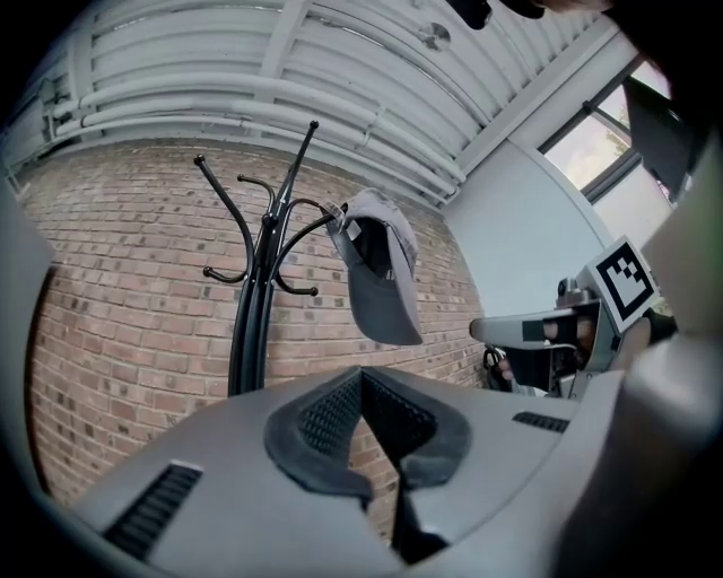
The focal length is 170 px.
Camera-to-surface at x=246, y=148 range? Round it.
32 inches.
Tell me how far into the scene the cap at x=379, y=265 sits, measured from the camera. Round it.
12 inches.
Camera-wise, the surface at x=218, y=171 or the surface at x=215, y=374, which is closer?
The surface at x=215, y=374.
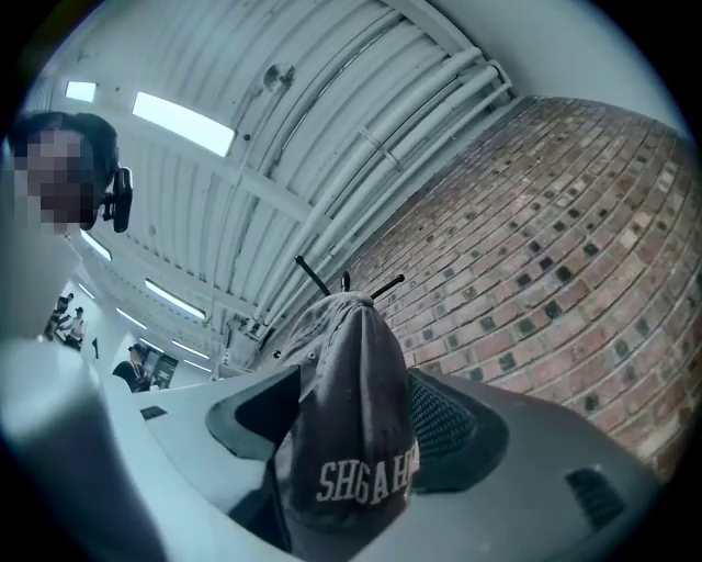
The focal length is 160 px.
Camera-to-surface at x=353, y=187 range? Round it.
46 inches.
Tell me how far into the scene the surface at x=347, y=172 sits, measured from the camera. Round it.
36 inches.
Camera-wise, the surface at x=213, y=348 or the surface at x=495, y=292, which is closer?
The surface at x=495, y=292.
